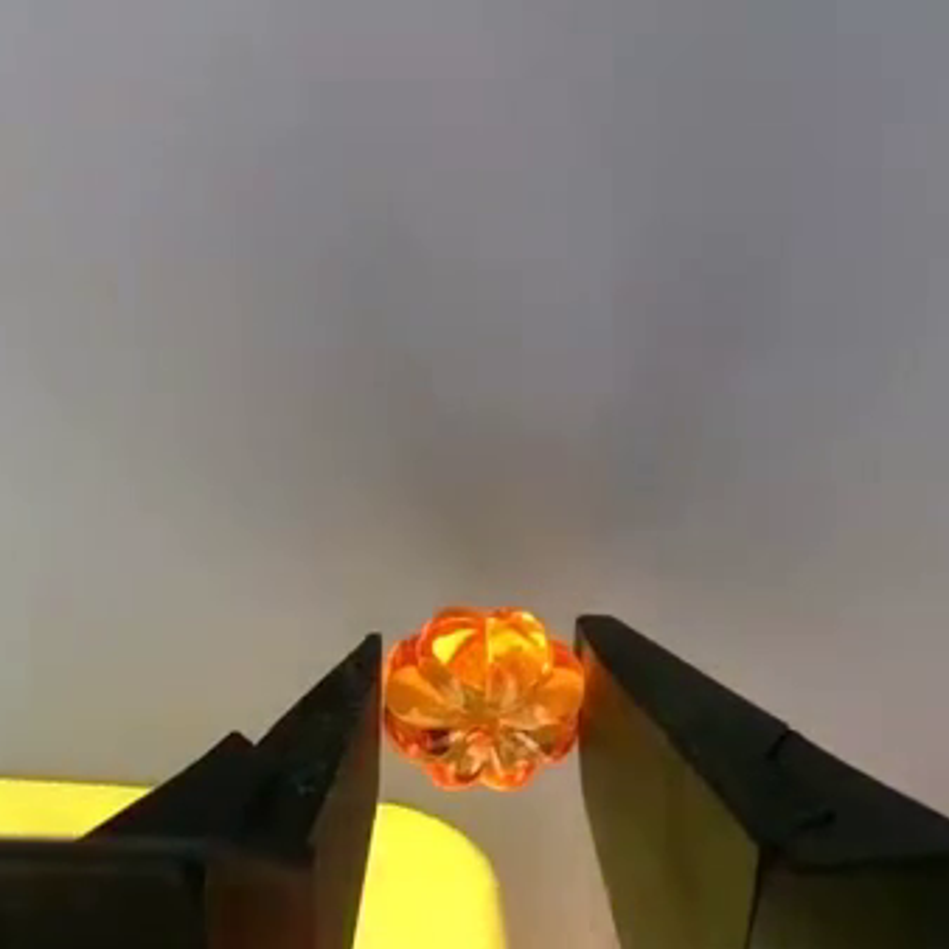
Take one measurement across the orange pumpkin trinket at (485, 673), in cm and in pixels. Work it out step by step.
Physical span ≈ 2.1 cm
Endpoints: (485, 607), (485, 787)
Apparent span = 787 - 607 = 180 px
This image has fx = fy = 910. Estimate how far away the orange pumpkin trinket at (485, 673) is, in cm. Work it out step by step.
Depth = focal length × physical span / apparent span = 910 × 2.1 / 180 = 10.6 cm
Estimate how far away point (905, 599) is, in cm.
10.9
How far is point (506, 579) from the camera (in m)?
0.120
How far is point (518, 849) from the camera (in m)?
0.154
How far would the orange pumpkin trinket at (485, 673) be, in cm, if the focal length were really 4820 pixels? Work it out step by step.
Depth = focal length × physical span / apparent span = 4820 × 2.1 / 180 = 56.2 cm
